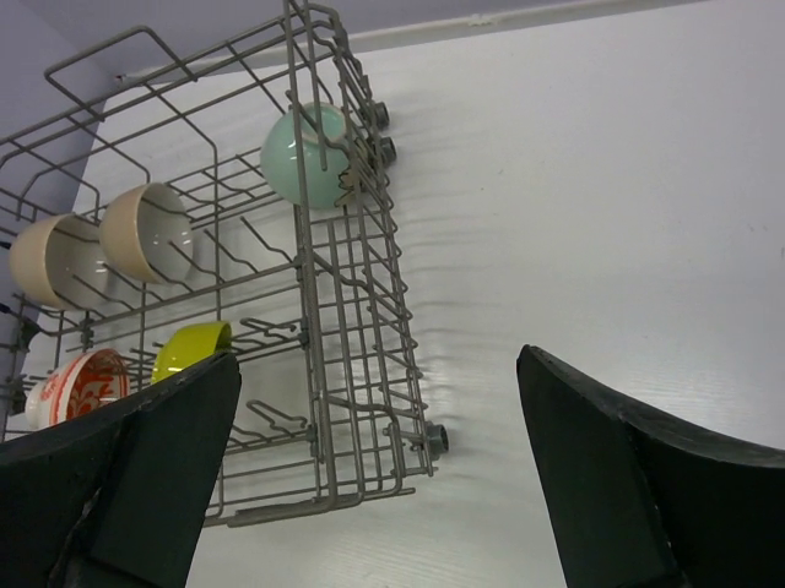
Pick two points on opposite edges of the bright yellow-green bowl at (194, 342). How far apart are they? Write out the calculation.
Real size ≈ 6.8 cm
Edge pixels: (156, 361), (230, 326)
Size in pixels = √((230 - 156)² + (361 - 326)²) = 82 px
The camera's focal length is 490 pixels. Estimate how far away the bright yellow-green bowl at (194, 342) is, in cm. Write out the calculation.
Distance from the camera = focal length · real size / size in pixels = 490 · 6.8 / 82 = 40.6 cm
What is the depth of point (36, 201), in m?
0.715
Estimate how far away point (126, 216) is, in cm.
49.0
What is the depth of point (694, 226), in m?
0.440
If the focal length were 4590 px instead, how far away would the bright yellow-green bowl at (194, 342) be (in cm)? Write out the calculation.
Distance from the camera = focal length · real size / size in pixels = 4590 · 6.8 / 82 = 380.6 cm
